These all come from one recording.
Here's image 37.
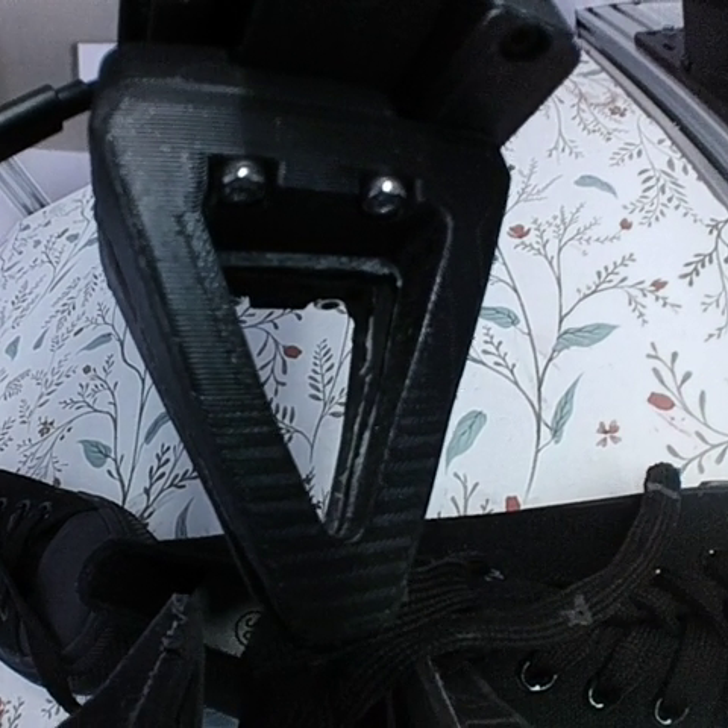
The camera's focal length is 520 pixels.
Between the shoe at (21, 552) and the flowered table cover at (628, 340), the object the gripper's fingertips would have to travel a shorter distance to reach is the shoe.
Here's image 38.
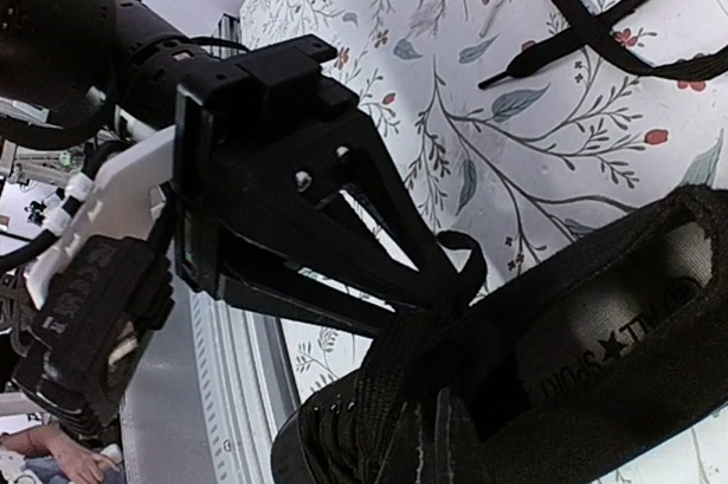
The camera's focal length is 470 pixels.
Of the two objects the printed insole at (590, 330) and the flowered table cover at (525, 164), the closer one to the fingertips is the printed insole.
